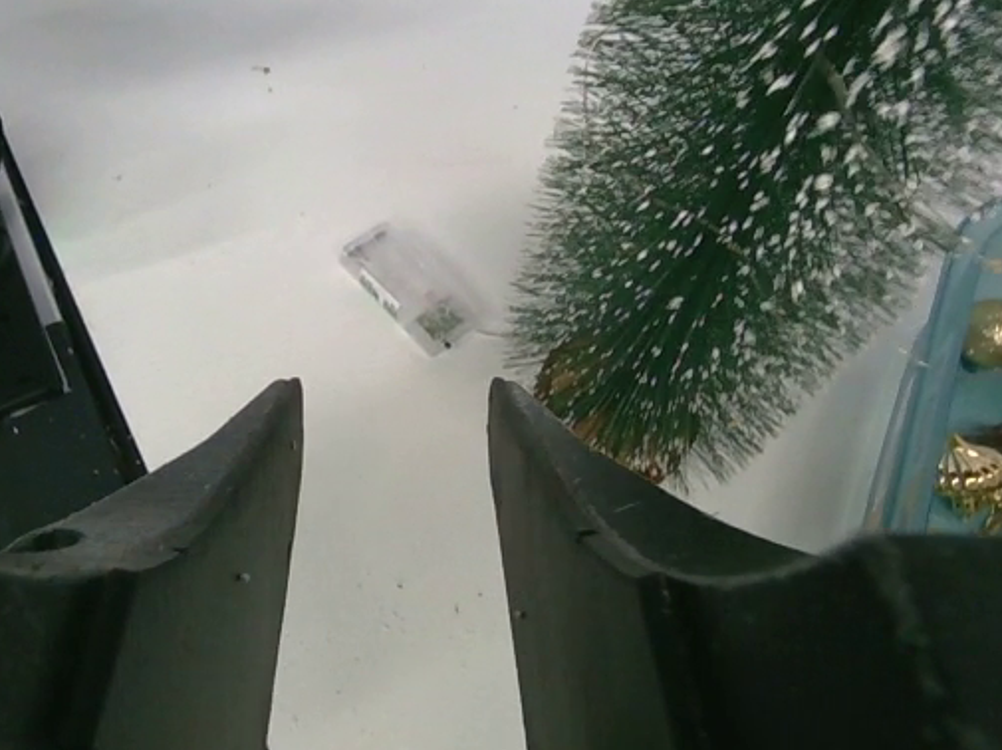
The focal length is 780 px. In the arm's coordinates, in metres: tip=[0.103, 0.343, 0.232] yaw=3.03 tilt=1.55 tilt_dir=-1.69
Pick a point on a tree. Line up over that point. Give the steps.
Tree: pixel (798, 72)
Going straight down, the gripper lands at: (370, 669)
Gap right in the picture ≈ 0.079 m
Gap up in the picture ≈ 0.052 m
Picture right, in the arm's axes = (cos(yaw), sin(yaw)) = (cos(3.03), sin(3.03)) = (-0.994, 0.111)
Picture up, in the arm's axes = (-sin(yaw), cos(yaw)) = (-0.111, -0.994)
Move = gap right × picture right + gap up × picture up = 0.079 × (-0.994, 0.111) + 0.052 × (-0.111, -0.994) = (-0.084, -0.043) m
Target = tip + move = (0.103, 0.343) + (-0.084, -0.043) = (0.019, 0.300) m
Distance to move = √((-0.084)² + (-0.043)²) = 0.094 m
Already lined up (within 0.02 m)? 0.094 ≥ 0.02, so no
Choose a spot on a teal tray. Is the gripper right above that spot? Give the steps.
Teal tray: pixel (943, 399)
Going straight down, the gripper lands at: (370, 669)
Gap right in the picture ≈ 0.238 m
Gap up in the picture ≈ 0.088 m
Picture right, in the arm's axes = (cos(yaw), sin(yaw)) = (cos(3.03), sin(3.03)) = (-0.994, 0.111)
Picture up, in the arm's axes = (-sin(yaw), cos(yaw)) = (-0.111, -0.994)
Move = gap right × picture right + gap up × picture up = 0.238 × (-0.994, 0.111) + 0.088 × (-0.111, -0.994) = (-0.246, -0.061) m
Target = tip + move = (0.103, 0.343) + (-0.246, -0.061) = (-0.143, 0.282) m
Distance to move = √((-0.246)² + (-0.061)²) = 0.253 m
Lined up (within 0.02 m)? 0.253 ≥ 0.02, so no
